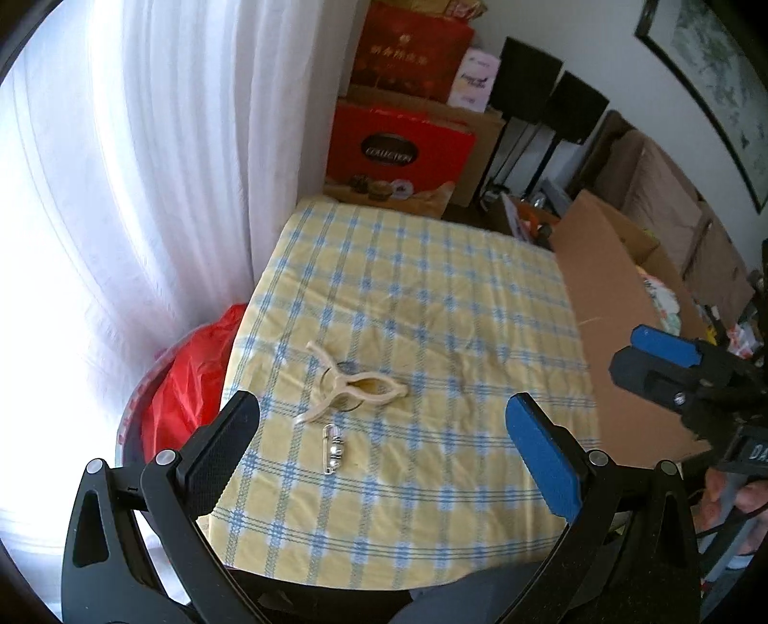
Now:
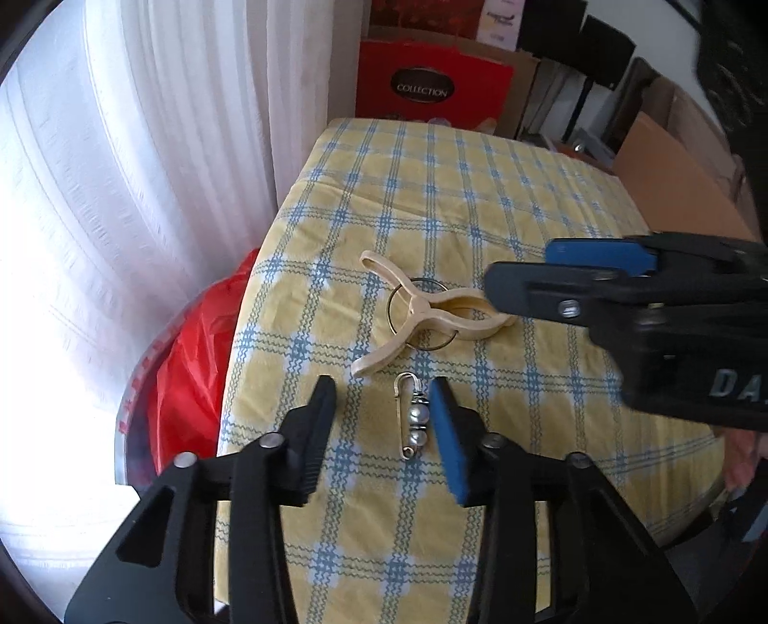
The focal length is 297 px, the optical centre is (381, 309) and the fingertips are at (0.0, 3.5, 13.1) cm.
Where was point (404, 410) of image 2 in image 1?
[328, 446]
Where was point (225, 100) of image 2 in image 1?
[214, 189]
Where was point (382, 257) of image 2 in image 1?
[320, 345]
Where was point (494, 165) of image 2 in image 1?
[425, 255]
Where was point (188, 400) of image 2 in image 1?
[178, 422]
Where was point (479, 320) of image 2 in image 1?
[378, 394]
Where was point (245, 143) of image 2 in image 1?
[229, 222]
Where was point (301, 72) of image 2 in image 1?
[274, 170]
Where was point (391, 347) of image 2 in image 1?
[321, 408]
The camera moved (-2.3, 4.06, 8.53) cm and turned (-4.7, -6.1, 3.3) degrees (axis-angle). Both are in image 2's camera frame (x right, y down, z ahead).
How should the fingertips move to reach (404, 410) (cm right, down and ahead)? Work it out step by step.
In image 1: (328, 446)
Lens distortion: too large to triangulate
Depth by eye ≈ 12.5 cm
Right of the camera ≈ 1.0 cm
Down from the camera ≈ 4.4 cm
From the fingertips = (right, down, depth) - fingertips = (1.0, 4.4, 12.5) - (0.0, 3.5, 13.1) = (1.0, 0.9, -0.6) cm
Is that point where the fingertips would close? yes
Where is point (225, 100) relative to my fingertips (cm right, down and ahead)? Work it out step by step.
In image 1: (214, 189)
Lens distortion: too large to triangulate
Depth by eye ≈ 18.0 cm
Right of the camera ≈ -13.3 cm
Down from the camera ≈ -17.9 cm
From the fingertips = (right, down, depth) - fingertips = (-13.3, -17.9, 18.0) - (0.0, 3.5, 13.1) = (-13.3, -21.4, 4.9) cm
Is that point where the fingertips would close? no
